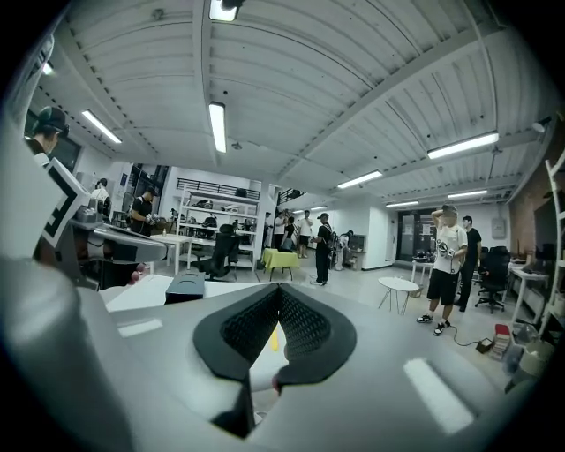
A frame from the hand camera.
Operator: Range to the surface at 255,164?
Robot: Somewhere near 3.57 m.
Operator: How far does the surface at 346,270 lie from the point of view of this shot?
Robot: Roughly 4.23 m from the viewpoint.
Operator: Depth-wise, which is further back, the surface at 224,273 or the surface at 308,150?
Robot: That would be the surface at 308,150.
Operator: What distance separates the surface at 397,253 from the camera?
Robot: It's 4.93 m away.
